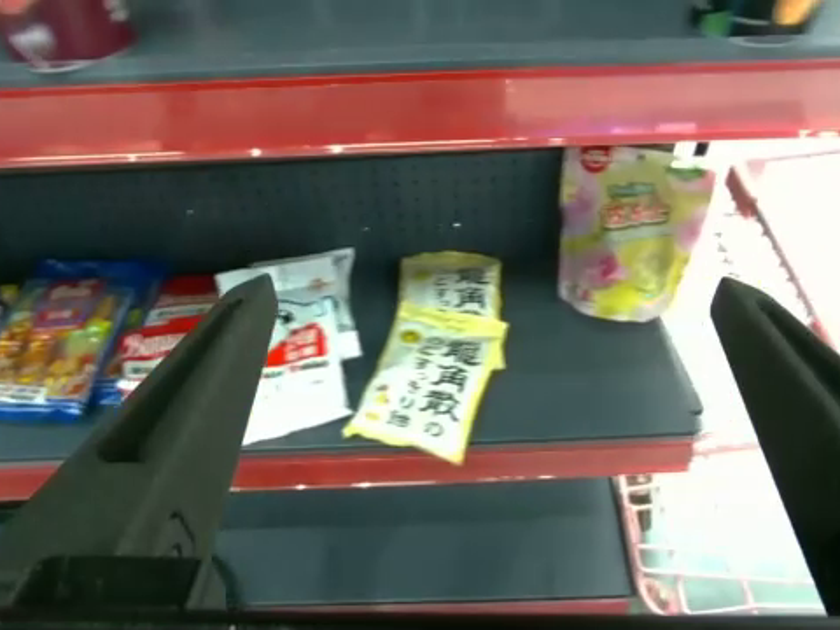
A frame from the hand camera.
**Question:** Tell me the distance from the camera to the yellow pouch @ 441,350. Measure in centimeters.
**Answer:** 67.5

**Question:** How much is the width of the yellow pouch @ 441,350? Measure in centimeters.
**Answer:** 12.3

